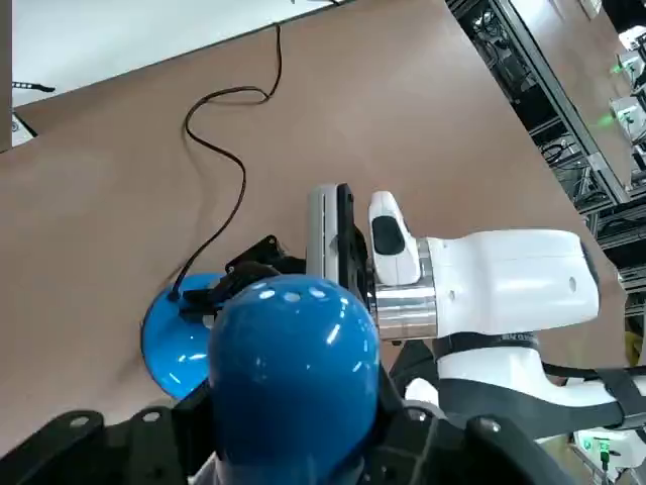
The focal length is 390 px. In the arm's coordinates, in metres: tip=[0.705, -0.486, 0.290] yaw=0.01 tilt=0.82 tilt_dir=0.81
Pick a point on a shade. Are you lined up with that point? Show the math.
Shade: pixel (294, 379)
Spot straight below the gripper: (139, 402)
Error right in the picture ~ -0.029 m, after correcting for the viewing angle (in raw pixels, the point is right of the landing spot)
Error up in the picture ~ -0.006 m, after correcting for the viewing angle (in raw pixels, the point is above the landing spot)
Picture right, in the arm's axes = (cos(yaw), sin(yaw)) = (cos(0.01), sin(0.01)) = (1.000, 0.010)
Picture up, in the arm's axes = (-sin(yaw), cos(yaw)) = (-0.010, 1.000)
Move = error right * picture right + error up * picture up = -0.029 * (1.000, 0.010) + (-0.006) * (-0.010, 1.000) = (-0.029, -0.006) m
New position = tip + move = (0.705, -0.486) + (-0.029, -0.006) = (0.676, -0.492) m
Length of the move = sqrt((-0.029)**2 + (-0.006)**2) = 0.030 m
Lined up (within 0.02 m)? 0.030 >= 0.02, so no
